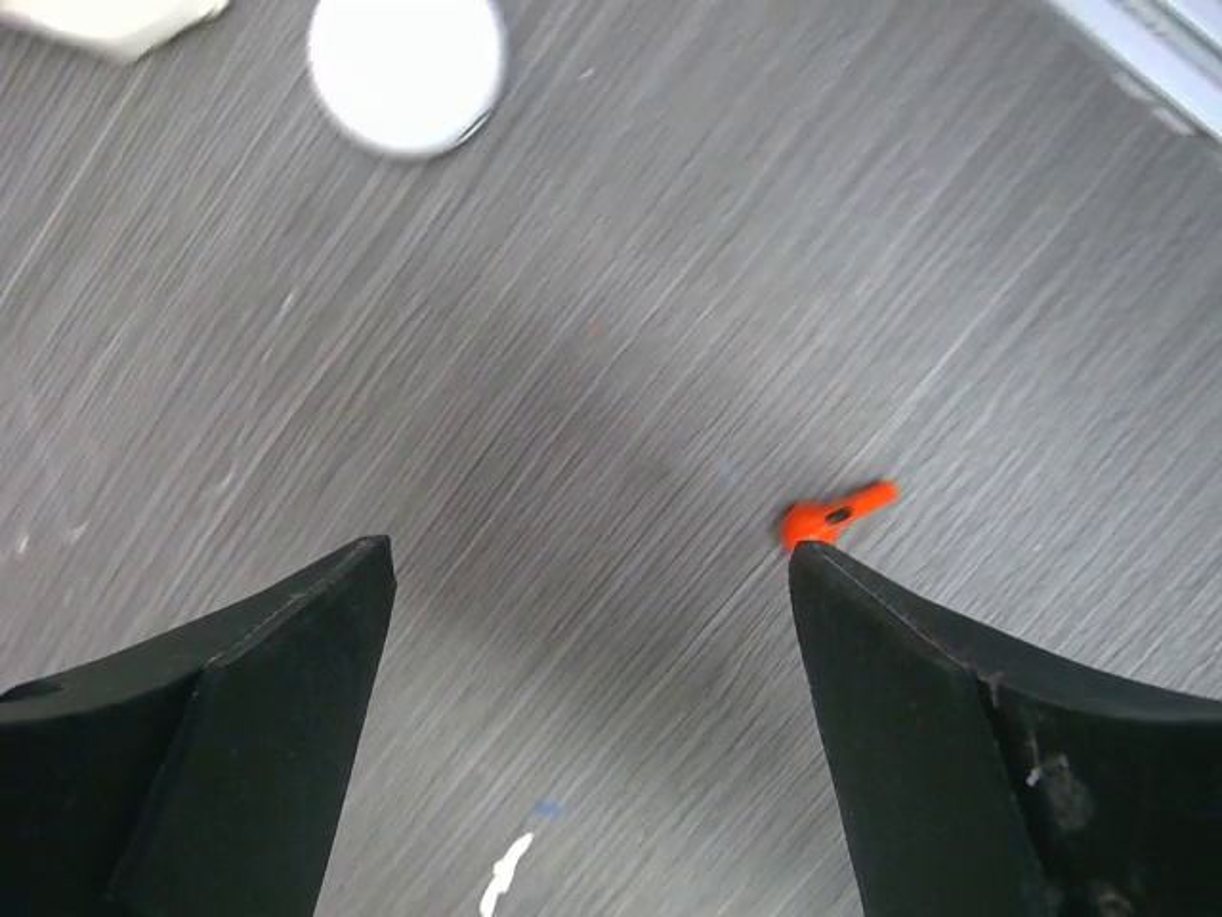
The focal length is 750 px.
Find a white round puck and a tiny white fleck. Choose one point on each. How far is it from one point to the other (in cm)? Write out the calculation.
White round puck: at (409, 71), depth ≈ 18.8 cm
Tiny white fleck: at (503, 870), depth ≈ 22.6 cm
Gap across the image ≈ 22.3 cm
Depth gap = 22.6 - 18.8 = 3.8 cm
Straight-line distance = √(gap across the image² + depth gap²) = √(22.3² + 3.8²) = 22.6 cm
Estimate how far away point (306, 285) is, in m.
0.21
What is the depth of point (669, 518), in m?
0.21
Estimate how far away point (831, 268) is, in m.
0.20
